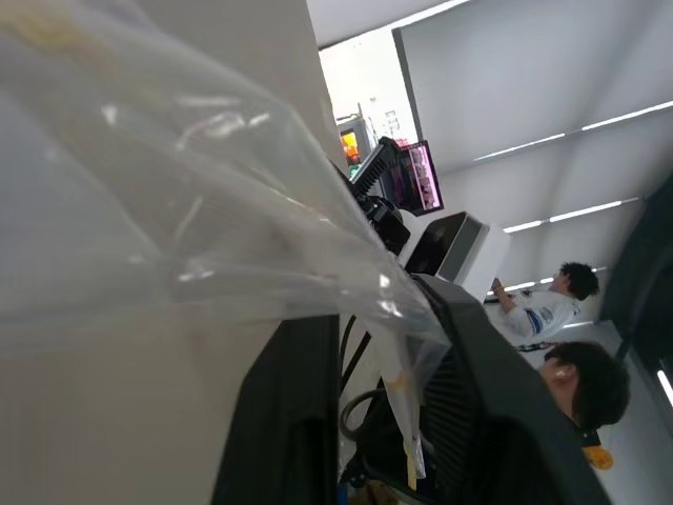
How far is point <4, 95> from me, looking through this camera? I need it in cm. -> 12.9
Depth estimate for point <23, 178>, please. I need it in cm. -> 13.3
How far apart, point to point, are point <439, 311> and point <23, 178>? I need it in cm. -> 13.8
Point <4, 95> and point <269, 361>: distance? I need it in cm. -> 13.1
Could you check which is nearer to the camera, point <84, 54> or point <439, 311>? -> point <439, 311>
Next: point <269, 361> or point <95, 49>, which is closer to the camera? -> point <269, 361>
